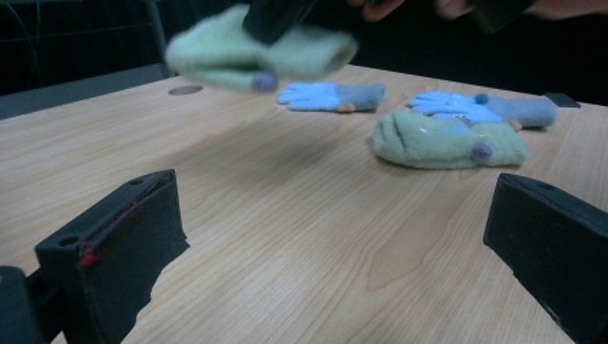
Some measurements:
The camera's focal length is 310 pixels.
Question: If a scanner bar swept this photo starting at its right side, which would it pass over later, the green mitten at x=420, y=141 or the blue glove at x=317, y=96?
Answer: the blue glove

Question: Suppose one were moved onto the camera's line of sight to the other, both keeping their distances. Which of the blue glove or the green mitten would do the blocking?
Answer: the green mitten

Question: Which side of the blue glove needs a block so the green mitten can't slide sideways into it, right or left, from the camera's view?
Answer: right

